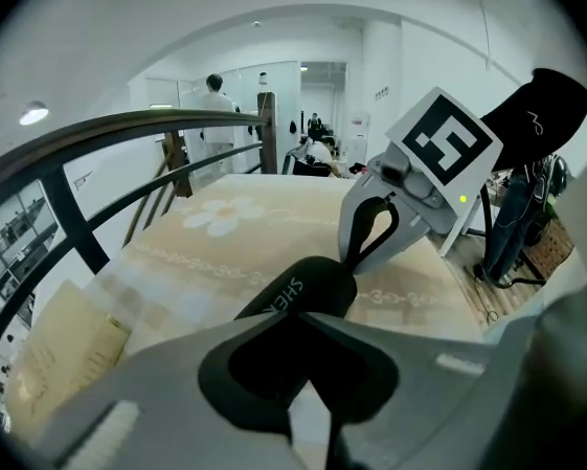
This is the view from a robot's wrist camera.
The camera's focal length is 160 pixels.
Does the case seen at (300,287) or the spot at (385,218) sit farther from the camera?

The spot at (385,218)

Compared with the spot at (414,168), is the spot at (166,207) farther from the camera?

Yes

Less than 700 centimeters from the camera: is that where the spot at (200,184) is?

Yes

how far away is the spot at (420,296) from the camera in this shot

16.0 centimeters

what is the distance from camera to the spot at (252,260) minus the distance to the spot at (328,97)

-297.8 centimeters

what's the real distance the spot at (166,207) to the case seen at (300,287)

235.7 centimeters

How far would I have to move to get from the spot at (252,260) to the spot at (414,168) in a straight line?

21.3 centimeters

